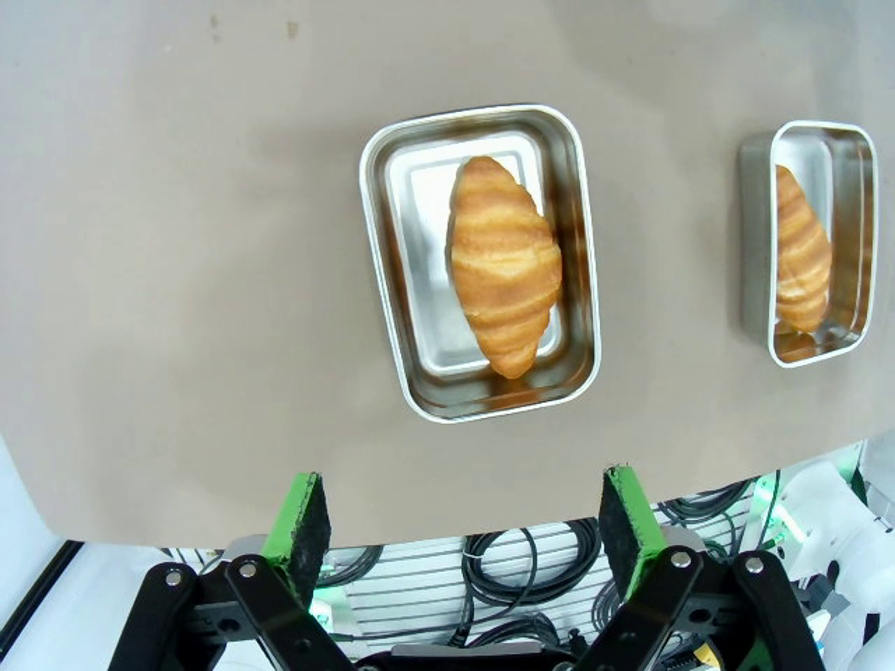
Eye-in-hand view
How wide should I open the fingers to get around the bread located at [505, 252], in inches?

2.6 inches.

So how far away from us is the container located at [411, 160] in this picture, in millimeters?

315 millimeters.

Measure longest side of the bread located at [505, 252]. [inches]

5.6 inches.

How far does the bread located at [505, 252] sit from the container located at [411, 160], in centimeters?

9.0 centimeters.

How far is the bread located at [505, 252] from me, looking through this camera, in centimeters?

29.2 centimeters.

